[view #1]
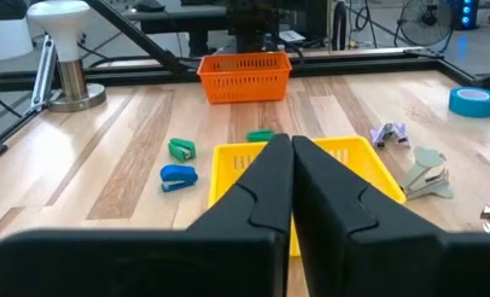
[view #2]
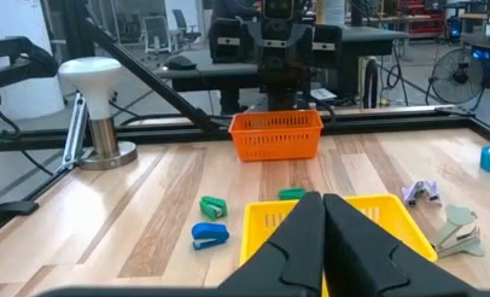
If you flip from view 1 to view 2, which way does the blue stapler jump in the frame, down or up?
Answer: down
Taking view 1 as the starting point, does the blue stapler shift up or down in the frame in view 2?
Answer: down
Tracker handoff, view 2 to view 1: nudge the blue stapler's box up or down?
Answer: up
